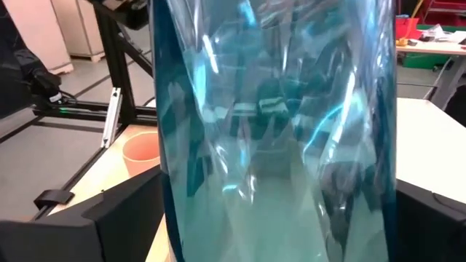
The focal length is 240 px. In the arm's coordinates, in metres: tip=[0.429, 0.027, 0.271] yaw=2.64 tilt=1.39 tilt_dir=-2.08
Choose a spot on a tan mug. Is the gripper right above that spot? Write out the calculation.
Tan mug: at (141, 153)
Where the gripper would land: below the image
Offset right in the image ~ -0.157 m
Offset up in the image ~ 0.225 m
Image right, in the arm's axes = (cos(yaw), sin(yaw)) = (cos(2.64), sin(2.64)) = (-0.877, 0.481)
Image up, in the arm's axes = (-sin(yaw), cos(yaw)) = (-0.481, -0.877)
Move = offset right * image right + offset up * image up = -0.157 * (-0.877, 0.481) + 0.225 * (-0.481, -0.877) = (0.029, -0.273) m
Goal = tip + move = (0.429, 0.027) + (0.029, -0.273) = (0.458, -0.246) m
Length of the move = sqrt(0.029**2 + (-0.273)**2) = 0.275 m
Lined up (within 0.02 m)? 0.275 >= 0.02, so no
